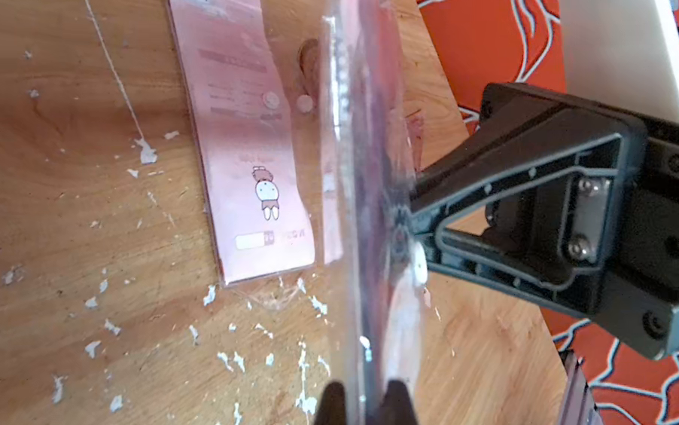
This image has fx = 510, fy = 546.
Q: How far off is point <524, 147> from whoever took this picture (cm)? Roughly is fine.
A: 16 cm
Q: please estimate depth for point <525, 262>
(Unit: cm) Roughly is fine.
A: 18 cm
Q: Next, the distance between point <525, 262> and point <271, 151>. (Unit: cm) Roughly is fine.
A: 20 cm
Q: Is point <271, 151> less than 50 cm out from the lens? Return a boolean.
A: true
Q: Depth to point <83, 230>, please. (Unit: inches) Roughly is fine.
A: 9 in
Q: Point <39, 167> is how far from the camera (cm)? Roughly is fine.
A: 22 cm
